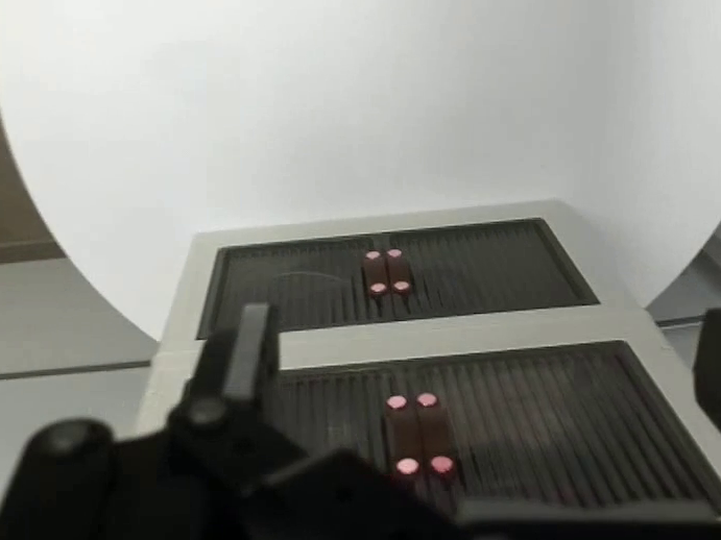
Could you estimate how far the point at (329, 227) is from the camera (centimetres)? 95.0 cm.
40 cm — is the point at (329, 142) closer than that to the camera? No.
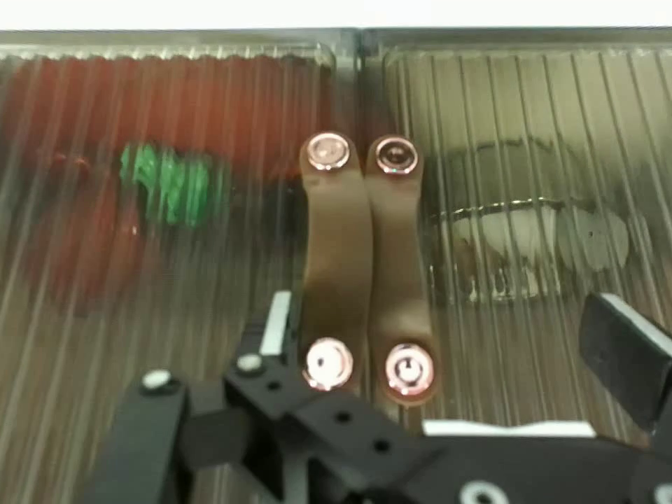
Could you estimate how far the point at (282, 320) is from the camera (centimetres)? 13.7 cm.
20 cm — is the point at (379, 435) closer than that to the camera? Yes.
